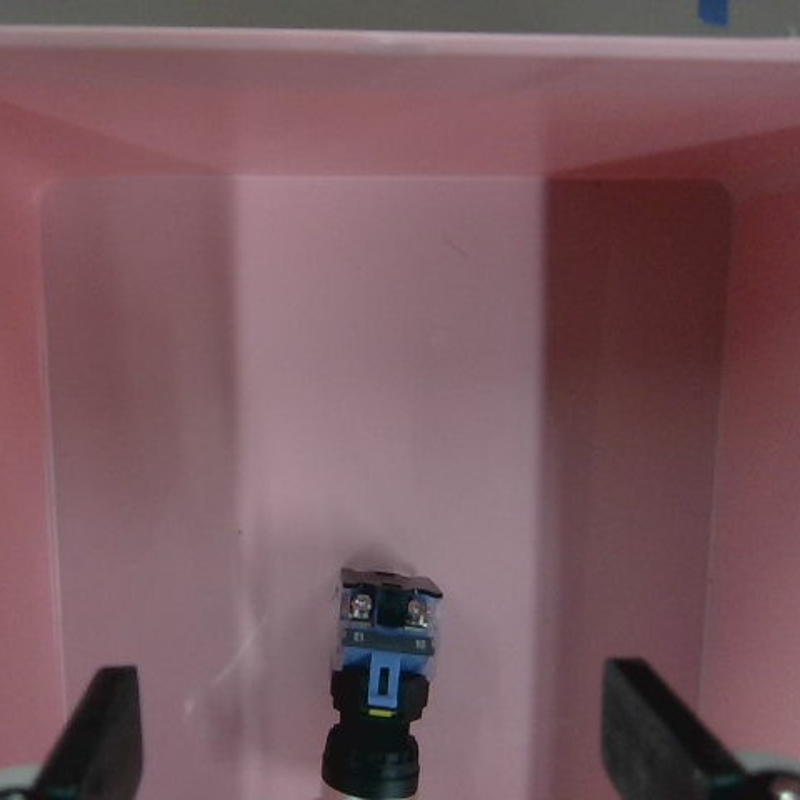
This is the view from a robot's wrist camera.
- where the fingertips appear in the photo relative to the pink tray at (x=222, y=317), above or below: below
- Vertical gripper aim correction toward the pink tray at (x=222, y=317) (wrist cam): up
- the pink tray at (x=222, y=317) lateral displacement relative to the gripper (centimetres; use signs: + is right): -3.9
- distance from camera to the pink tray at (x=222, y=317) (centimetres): 23.9
